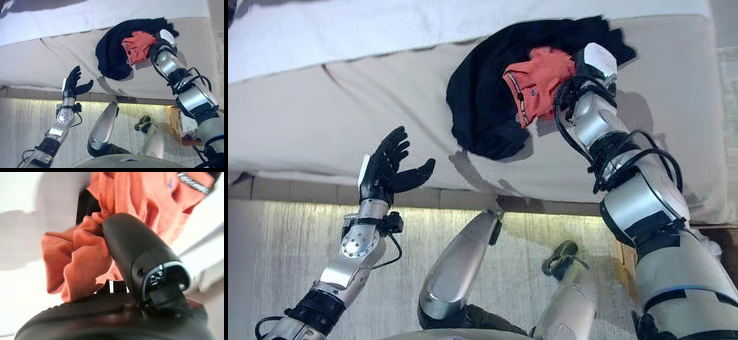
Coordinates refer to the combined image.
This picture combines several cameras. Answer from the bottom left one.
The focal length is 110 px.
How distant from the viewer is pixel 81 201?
25.0 centimetres

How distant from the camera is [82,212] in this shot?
0.877 ft

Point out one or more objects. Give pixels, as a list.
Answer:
- orange garment [81,259]
